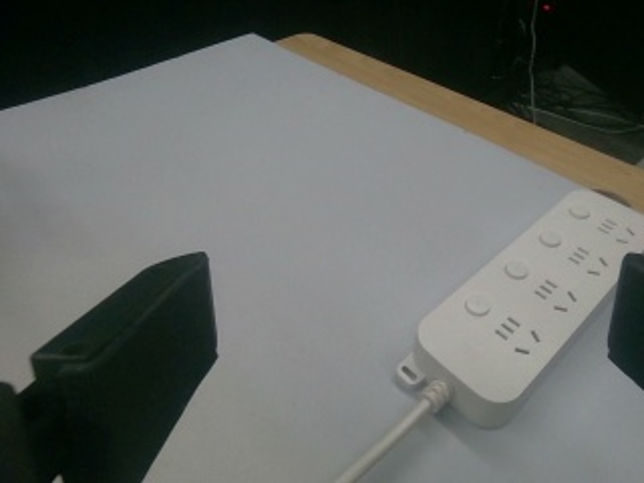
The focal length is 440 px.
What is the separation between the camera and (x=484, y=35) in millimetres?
1582

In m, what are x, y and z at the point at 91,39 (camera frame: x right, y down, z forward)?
(-0.330, -0.292, 0.659)

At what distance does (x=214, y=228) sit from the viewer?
0.370 metres

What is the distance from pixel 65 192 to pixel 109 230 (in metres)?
0.079

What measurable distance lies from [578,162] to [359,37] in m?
0.884

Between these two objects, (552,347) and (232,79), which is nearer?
(552,347)

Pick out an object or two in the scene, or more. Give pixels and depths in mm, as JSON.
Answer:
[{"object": "power strip", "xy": [530, 302], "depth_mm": 255}]

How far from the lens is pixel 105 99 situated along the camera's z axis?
54.8 cm

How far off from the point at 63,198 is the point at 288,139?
0.213 m

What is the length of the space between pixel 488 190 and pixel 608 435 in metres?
0.219

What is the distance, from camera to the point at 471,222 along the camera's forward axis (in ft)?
1.164

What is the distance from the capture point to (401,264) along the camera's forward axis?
32.7 centimetres

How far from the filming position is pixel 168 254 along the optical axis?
0.351 meters

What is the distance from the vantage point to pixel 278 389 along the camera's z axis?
26.3cm

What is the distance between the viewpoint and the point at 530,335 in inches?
9.44

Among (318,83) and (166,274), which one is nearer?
(166,274)

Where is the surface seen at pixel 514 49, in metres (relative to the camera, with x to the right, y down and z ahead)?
(0.814, -0.815, 1.778)

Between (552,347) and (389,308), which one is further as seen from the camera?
(389,308)
